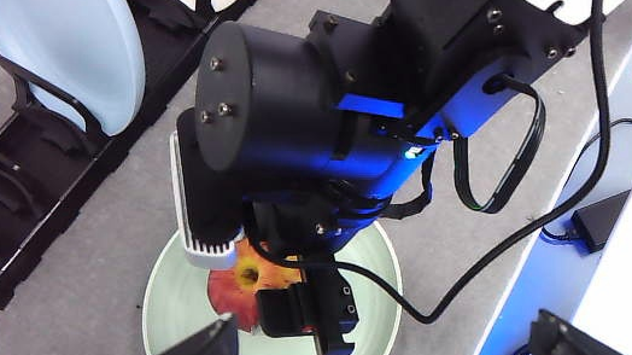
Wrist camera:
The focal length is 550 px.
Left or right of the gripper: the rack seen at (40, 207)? left
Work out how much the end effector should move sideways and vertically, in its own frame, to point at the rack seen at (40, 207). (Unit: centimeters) 29.4 left, then 8.2 down
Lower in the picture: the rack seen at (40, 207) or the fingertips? the fingertips
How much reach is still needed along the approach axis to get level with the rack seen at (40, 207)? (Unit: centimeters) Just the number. 32.8
